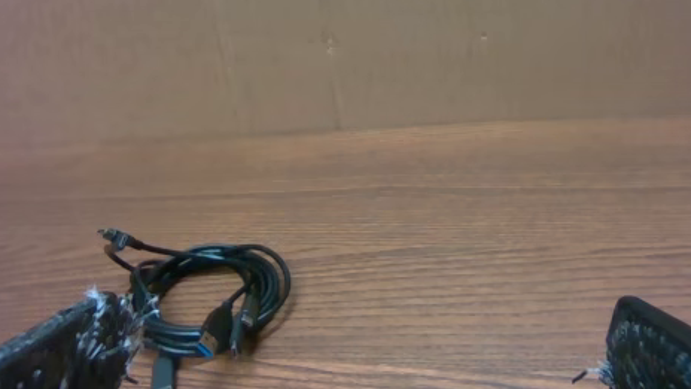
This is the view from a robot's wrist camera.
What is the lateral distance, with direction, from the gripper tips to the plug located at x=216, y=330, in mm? 107 to the left
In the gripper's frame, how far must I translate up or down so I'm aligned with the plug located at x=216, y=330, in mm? 176 down
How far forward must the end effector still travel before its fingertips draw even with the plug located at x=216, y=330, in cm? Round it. 17
